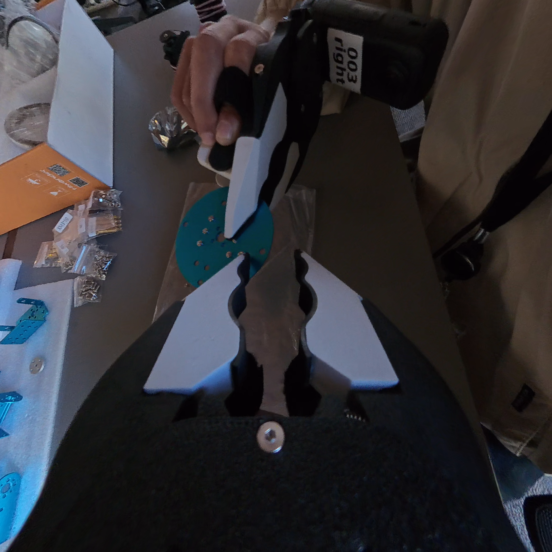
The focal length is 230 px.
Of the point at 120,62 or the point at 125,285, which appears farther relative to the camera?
the point at 120,62

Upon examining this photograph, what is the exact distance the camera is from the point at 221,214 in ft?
0.560

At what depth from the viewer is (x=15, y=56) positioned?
33.8 cm

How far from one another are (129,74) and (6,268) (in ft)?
1.248

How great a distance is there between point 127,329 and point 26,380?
5.90 inches

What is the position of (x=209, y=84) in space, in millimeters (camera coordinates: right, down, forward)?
(-41, -119, 144)

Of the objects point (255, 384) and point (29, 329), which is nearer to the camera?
point (255, 384)

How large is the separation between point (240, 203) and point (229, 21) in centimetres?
12.4

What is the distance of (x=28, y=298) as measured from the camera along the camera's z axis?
0.304 meters

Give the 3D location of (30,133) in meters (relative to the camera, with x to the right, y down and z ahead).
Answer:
(-0.343, -0.200, 0.324)

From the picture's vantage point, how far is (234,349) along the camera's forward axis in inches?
2.89

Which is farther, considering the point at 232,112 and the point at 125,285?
the point at 125,285

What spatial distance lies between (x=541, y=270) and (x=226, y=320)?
0.729 ft

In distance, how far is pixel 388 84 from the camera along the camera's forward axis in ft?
0.536

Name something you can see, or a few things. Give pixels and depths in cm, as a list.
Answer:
- round teal perforated metal plate (206, 239): 17.0 cm

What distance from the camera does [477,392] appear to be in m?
0.263

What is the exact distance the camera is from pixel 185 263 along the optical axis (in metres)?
0.171

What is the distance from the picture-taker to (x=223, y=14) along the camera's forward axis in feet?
1.260
